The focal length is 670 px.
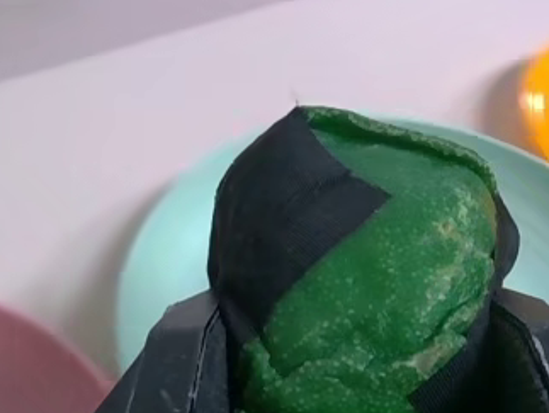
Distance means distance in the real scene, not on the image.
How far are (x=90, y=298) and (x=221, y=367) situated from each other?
169 millimetres

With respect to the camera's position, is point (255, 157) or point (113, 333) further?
point (113, 333)

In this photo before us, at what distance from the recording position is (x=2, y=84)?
342mm

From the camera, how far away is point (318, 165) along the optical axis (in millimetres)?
89

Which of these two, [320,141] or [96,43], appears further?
[96,43]

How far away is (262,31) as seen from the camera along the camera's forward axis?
0.388 meters

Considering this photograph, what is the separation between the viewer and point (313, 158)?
0.295ft

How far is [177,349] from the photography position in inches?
3.04

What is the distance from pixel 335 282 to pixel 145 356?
2.4 cm

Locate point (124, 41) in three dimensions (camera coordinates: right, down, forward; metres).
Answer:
(-0.082, -0.090, 0.376)

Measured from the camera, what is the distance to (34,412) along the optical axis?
0.196 metres

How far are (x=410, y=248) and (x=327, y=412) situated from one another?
2.1 cm

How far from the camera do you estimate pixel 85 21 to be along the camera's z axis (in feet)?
1.282

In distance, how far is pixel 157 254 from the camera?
9.14 inches

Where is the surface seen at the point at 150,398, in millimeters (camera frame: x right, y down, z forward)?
(-13, 20, 70)

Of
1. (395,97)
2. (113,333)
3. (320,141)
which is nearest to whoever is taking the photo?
(320,141)

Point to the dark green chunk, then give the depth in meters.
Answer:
[356,349], 0.074 meters

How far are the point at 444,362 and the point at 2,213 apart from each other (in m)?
0.235
